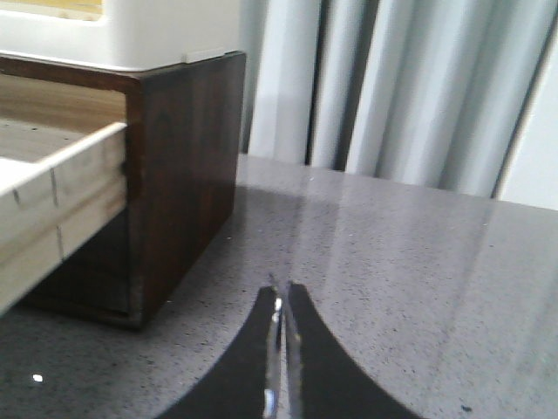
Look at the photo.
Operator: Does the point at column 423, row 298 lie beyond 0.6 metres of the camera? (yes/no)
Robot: no
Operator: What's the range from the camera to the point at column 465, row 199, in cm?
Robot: 70.7 centimetres
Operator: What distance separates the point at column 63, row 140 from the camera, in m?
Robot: 0.372 metres
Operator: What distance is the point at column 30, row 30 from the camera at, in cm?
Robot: 28.0 centimetres
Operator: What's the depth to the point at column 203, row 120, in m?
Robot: 0.390 metres
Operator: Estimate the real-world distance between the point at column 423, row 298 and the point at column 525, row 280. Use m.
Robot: 0.147 metres
